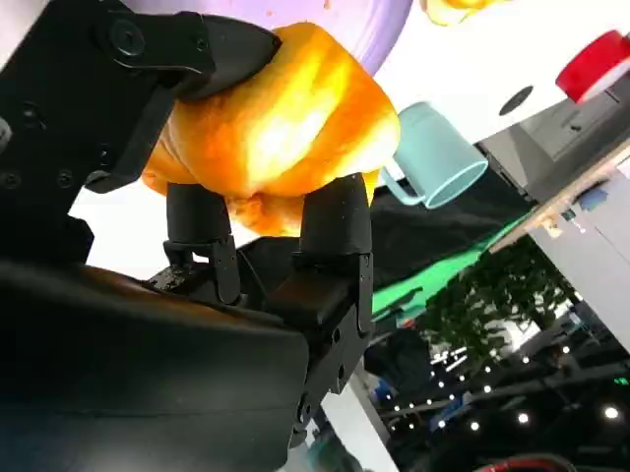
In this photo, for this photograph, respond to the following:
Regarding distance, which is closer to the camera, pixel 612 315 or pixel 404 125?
pixel 404 125

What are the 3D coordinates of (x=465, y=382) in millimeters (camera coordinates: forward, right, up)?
(4952, 1932, -1843)

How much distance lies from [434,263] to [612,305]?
2.040 metres

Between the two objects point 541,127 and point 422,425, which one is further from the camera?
point 422,425

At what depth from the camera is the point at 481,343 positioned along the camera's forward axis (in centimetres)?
395.7

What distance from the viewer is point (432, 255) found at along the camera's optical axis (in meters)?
0.869

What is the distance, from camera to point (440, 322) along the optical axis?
3996 millimetres

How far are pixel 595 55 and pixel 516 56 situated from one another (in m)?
0.187

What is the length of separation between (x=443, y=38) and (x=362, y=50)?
110 mm

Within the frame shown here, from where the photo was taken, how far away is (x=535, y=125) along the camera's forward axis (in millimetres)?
1955

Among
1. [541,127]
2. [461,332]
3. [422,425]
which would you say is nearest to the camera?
[541,127]

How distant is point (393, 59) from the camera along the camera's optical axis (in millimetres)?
325

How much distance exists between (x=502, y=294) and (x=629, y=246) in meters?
2.023

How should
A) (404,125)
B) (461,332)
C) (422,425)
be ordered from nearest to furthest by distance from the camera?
(404,125)
(461,332)
(422,425)

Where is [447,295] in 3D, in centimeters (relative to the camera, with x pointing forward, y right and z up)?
(409.3, 140.2, -59.4)

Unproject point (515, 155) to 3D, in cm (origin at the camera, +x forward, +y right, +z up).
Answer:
(207.6, 108.2, 45.6)

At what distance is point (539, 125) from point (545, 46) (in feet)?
5.697

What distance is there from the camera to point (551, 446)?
169.68 inches

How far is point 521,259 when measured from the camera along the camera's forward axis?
3.804 metres

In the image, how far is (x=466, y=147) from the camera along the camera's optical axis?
0.402 meters

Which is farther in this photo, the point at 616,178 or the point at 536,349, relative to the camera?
the point at 536,349

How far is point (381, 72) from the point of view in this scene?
1.097ft

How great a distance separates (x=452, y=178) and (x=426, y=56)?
119mm
